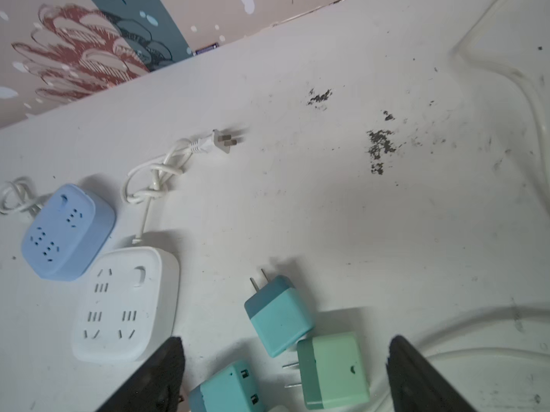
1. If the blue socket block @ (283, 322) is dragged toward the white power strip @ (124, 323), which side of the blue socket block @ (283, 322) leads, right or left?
Left
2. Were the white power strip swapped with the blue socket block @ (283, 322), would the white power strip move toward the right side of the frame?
Yes
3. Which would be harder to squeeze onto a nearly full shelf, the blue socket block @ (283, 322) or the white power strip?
The white power strip
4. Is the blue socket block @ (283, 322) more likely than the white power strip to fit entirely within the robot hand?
Yes
